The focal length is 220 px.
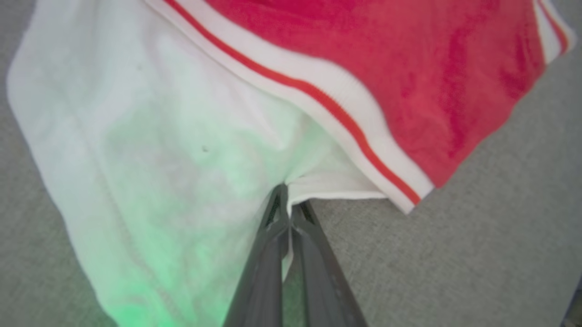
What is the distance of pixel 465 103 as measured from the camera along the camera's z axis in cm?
9.7

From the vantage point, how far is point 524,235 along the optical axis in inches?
3.87

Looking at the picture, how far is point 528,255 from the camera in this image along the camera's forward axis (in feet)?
0.322

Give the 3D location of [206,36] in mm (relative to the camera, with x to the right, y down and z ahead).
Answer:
(-37, -54, 101)

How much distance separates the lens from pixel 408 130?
0.094 m

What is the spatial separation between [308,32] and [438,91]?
63 millimetres

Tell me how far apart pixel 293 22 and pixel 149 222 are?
0.336ft

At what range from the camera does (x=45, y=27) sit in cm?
9.6

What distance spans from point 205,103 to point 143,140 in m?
0.030

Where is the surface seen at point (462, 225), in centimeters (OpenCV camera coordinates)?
(7.5, 2.9, 9.5)

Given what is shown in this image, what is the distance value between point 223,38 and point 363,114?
0.232ft

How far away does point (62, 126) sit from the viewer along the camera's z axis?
0.092 metres

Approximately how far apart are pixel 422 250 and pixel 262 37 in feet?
0.377

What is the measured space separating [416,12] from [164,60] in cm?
11.5

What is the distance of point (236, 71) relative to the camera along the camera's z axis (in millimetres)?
100

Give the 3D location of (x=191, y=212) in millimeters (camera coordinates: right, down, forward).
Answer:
(-39, 22, 89)

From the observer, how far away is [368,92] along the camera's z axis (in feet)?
0.313

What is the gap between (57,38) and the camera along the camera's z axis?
0.097 metres
